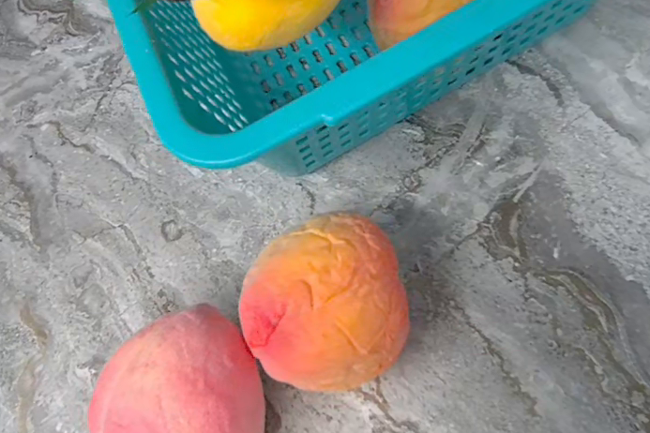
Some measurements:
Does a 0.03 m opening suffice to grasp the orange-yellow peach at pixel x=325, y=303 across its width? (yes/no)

No.

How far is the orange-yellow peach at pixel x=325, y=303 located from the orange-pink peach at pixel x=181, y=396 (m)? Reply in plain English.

Roughly 0.064 m in a straight line.

